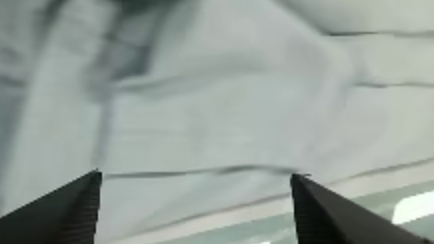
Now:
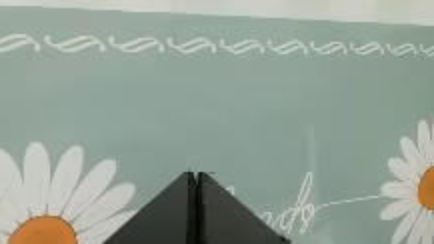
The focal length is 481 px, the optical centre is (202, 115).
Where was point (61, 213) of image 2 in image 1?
out of view
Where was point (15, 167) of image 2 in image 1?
out of view
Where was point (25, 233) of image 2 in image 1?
out of view
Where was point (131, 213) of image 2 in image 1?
out of view
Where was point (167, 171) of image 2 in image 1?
out of view
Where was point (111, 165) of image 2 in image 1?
out of view
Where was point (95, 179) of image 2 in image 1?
out of view
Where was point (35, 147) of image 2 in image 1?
out of view
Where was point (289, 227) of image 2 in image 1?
out of view
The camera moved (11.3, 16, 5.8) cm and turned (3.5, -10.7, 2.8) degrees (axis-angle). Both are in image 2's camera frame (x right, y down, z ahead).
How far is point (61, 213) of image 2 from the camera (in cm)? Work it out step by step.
Match in image 1: out of view, so can't triangulate
Depth ≈ 26.5 cm
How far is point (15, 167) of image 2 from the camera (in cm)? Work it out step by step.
Match in image 1: out of view, so can't triangulate
Depth ≈ 25.2 cm
